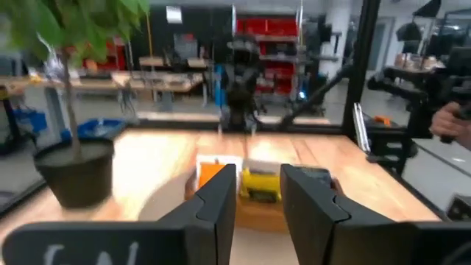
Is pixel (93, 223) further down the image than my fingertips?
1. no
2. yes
2.
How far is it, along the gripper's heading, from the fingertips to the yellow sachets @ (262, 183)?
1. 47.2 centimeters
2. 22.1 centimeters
2.
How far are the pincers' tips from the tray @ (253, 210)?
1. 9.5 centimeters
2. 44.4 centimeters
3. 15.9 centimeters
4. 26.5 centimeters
4.
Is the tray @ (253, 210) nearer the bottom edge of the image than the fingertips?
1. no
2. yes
2.
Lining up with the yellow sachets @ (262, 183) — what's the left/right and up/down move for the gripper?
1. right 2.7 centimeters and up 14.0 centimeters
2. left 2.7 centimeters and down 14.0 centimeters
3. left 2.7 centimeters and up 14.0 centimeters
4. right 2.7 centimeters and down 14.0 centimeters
4.
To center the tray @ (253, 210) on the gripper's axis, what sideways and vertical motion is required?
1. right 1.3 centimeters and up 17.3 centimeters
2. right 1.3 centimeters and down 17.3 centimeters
2.
